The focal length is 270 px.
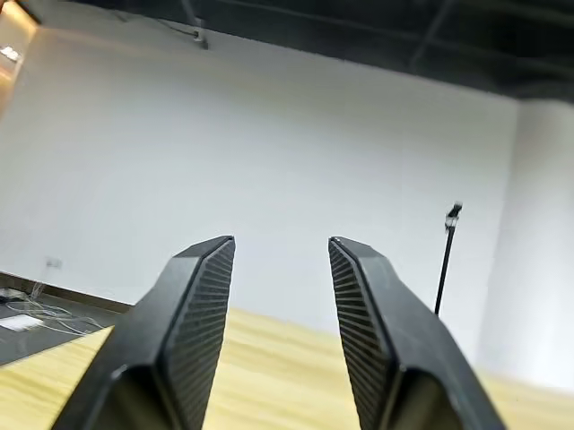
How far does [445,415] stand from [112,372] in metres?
0.059

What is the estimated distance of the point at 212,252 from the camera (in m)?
0.078

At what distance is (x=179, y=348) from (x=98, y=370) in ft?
0.047

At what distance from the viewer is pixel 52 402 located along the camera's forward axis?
0.341 m

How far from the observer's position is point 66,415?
1.77 inches

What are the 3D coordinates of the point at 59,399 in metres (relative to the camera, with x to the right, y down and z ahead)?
(-0.299, 0.222, 0.350)

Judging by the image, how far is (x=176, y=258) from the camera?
7.3 centimetres

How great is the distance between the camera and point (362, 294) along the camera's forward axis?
2.56 inches

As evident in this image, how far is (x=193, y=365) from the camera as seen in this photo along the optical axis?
0.209ft

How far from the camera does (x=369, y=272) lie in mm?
69

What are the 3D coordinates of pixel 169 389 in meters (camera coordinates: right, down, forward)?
(-0.023, 0.031, 0.053)

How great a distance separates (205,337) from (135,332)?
2.0cm

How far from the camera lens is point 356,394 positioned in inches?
2.76

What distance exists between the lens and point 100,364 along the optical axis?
1.92 inches

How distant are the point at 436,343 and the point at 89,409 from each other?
0.212 feet

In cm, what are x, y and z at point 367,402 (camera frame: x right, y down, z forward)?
(1.8, 4.1, 6.4)
